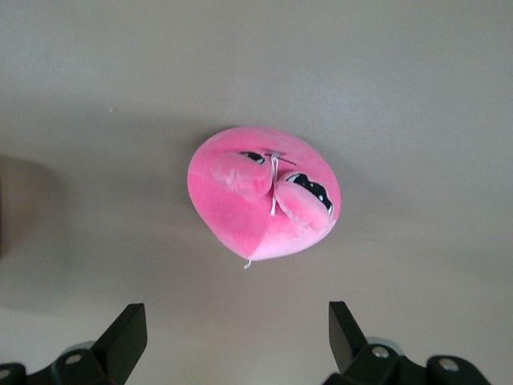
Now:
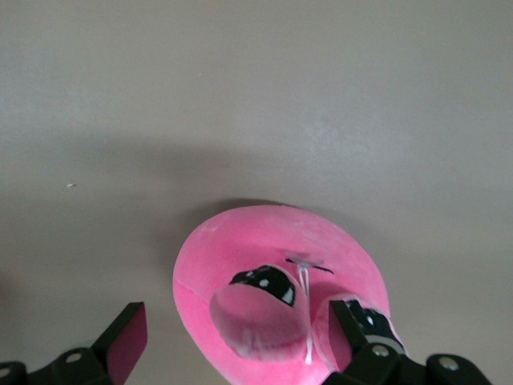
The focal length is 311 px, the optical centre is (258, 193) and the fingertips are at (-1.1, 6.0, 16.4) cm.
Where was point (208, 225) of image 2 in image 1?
[214, 137]
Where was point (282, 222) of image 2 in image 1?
[265, 134]
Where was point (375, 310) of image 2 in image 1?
[318, 184]
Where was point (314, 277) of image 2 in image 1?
[282, 164]
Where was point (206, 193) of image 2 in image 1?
[214, 120]
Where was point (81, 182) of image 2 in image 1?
[120, 107]
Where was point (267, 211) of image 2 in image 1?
[256, 128]
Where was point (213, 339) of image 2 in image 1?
[213, 202]
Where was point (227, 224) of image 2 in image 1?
[227, 134]
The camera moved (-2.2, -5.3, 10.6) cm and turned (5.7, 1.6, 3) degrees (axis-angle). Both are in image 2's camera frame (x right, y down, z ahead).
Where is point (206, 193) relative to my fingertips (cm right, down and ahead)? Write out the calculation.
Same point in image 1: (214, 120)
Lens distortion: small
With the camera's turn undone = (214, 120) rotated by (-5.7, -1.6, -3) degrees = (203, 154)
Disparity in y = 154 - 193 = -39 px
Pixels from centre = 154 - 193 = -39 px
Depth = (focal length · move down - pixels from centre · move ahead) / disparity = (311 · (-5.3) - (-39) · 10.6) / (-39) = (-1648.3 - (-413.4)) / (-39) = -1234.9 / (-39) = 31.7 cm
Right of the camera = (x - centre x) · depth / focal length = (206 - 258) · 31.7 / 311 = -5.3 cm
Down from the camera = (y - centre y) · depth / focal length = (193 - 193) · 31.7 / 311 = 0.0 cm
Offset = (right, down, depth) - fingertips = (-5.3, 0.0, 31.7) - (-1.1, 6.0, 16.4) = (-4.2, -6.0, 15.3) cm
Between the fingers? no
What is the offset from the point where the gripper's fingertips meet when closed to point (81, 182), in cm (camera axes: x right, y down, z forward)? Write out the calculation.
Same point in image 1: (120, 107)
Lens distortion: small
With the camera's turn undone = (120, 107) rotated by (-5.7, -1.6, -3) degrees = (109, 146)
Disparity in y = 146 - 182 = -36 px
Pixels from centre = 146 - 193 = -47 px
Depth = (focal length · move down - pixels from centre · move ahead) / disparity = (311 · (-5.3) - (-47) · 10.6) / (-36) = (-1648.3 - (-498.2)) / (-36) = -1150.1 / (-36) = 31.9 cm
Right of the camera ≈ -18.3 cm
Down from the camera ≈ -1.2 cm
Offset = (right, down, depth) - fingertips = (-18.3, -1.2, 31.9) - (-1.1, 6.0, 16.4) = (-17.2, -7.2, 15.5) cm
Between the fingers? no
